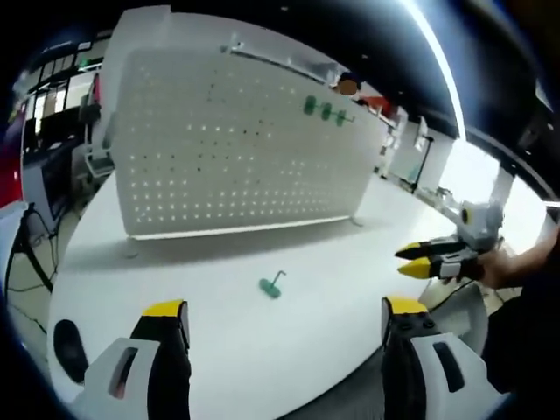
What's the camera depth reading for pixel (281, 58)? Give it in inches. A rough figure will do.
Around 84in.
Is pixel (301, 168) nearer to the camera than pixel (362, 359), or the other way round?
Pixel (362, 359) is the nearer one.
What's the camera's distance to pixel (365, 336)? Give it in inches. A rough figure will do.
Somewhere near 10in.
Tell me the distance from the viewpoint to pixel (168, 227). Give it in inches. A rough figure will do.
The camera is 13in from pixel (168, 227).
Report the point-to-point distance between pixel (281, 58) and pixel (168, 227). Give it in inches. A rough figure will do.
About 121in.
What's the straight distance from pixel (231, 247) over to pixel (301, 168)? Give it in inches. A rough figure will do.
They're about 9in apart.
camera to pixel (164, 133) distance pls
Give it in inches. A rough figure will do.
It's 10in away.
